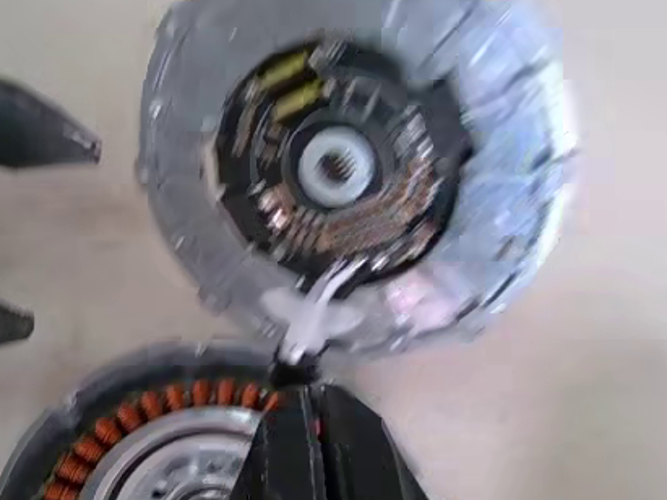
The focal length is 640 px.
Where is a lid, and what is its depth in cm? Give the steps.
Pixel: (354, 94)
Edges: (141, 114), (571, 166)
Size in the image = √((571 − 141)² + (166 − 114)²) = 433 px
Actual size ≈ 8.8 cm
Depth = focal length × actual size ÷ size in the image = 640 × 8.8 ÷ 433 = 13.0 cm
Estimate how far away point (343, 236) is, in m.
0.14
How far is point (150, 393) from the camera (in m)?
0.15
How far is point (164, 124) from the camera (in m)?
0.14
